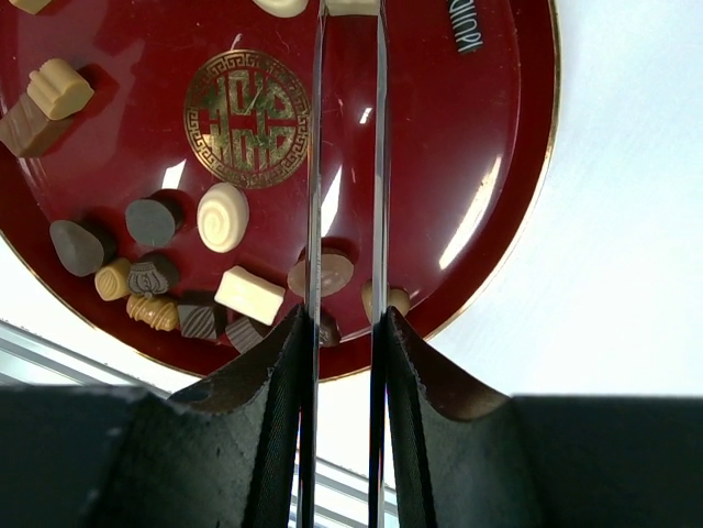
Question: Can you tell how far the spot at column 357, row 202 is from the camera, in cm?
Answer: approximately 23.8 centimetres

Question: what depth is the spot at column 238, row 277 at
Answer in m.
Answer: approximately 0.243 metres

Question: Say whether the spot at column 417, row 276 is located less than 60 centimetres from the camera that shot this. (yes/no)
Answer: yes

